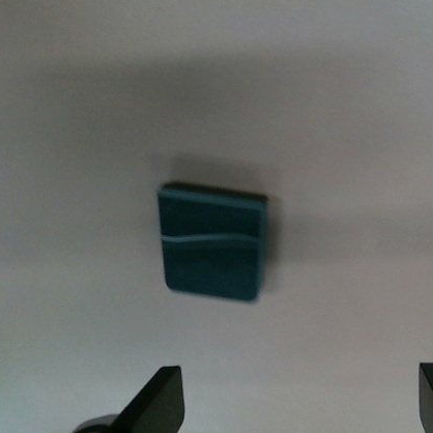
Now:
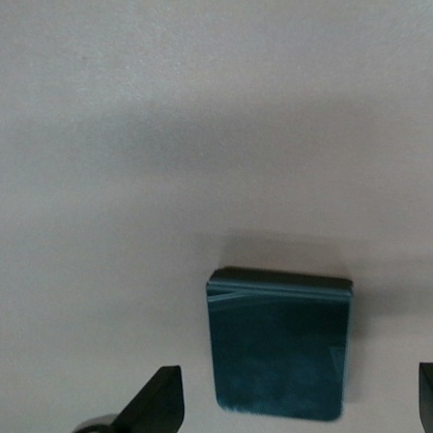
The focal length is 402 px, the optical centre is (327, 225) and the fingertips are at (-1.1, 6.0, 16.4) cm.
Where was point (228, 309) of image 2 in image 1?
[175, 213]
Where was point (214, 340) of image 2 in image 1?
[164, 237]
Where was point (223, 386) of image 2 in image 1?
[170, 273]
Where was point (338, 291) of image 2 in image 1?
[253, 203]
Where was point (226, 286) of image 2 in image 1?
[173, 196]
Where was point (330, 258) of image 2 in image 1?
[253, 178]
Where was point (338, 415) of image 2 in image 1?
[255, 298]
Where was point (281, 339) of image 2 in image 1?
[213, 237]
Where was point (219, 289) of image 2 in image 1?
[168, 198]
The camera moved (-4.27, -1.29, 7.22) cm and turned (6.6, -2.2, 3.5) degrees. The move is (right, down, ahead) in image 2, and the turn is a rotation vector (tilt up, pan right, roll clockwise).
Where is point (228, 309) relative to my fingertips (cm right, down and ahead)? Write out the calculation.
In image 1: (175, 213)
Lens distortion: small
Corrected for the turn = (175, 213) rotated by (-6.6, 2.2, -3.5) degrees = (193, 268)
Disparity in y = 268 - 309 = -41 px
Pixels from centre = 268 - 225 = 43 px
Depth = (focal length * move down - pixels from centre * move ahead) / disparity = (402 * (-1.29) - 43 * 7.22) / (-41) = (-518.58 - 310.46) / (-41) = -829.04 / (-41) = 20.2 cm
Right of the camera = (x - centre x) * depth / focal length = (228 - 327) * 20.2 / 402 = -5.0 cm
Down from the camera = (y - centre y) * depth / focal length = (309 - 225) * 20.2 / 402 = 4.2 cm
Offset = (right, down, depth) - fingertips = (-5.0, 4.2, 20.2) - (-1.1, 6.0, 16.4) = (-3.9, -1.8, 3.8) cm
Between the fingers? no
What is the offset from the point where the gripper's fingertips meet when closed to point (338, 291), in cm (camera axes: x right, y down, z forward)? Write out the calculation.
In image 1: (253, 203)
Lens distortion: small
Corrected for the turn = (253, 203) rotated by (-6.6, 2.2, -3.5) degrees = (269, 253)
Disparity in x = 269 - 338 = -69 px
Pixels from centre = 269 - 327 = -58 px
Depth = (focal length * move right - pixels from centre * move ahead) / disparity = (402 * (-4.27) - (-58) * 7.22) / (-69) = (-1716.54 - (-418.76)) / (-69) = -1297.78 / (-69) = 18.8 cm
Right of the camera = (x - centre x) * depth / focal length = (338 - 327) * 18.8 / 402 = 0.5 cm
Down from the camera = (y - centre y) * depth / focal length = (291 - 225) * 18.8 / 402 = 3.1 cm
Offset = (right, down, depth) - fingertips = (0.5, 3.1, 18.8) - (-1.1, 6.0, 16.4) = (1.6, -2.9, 2.4) cm
Between the fingers? no
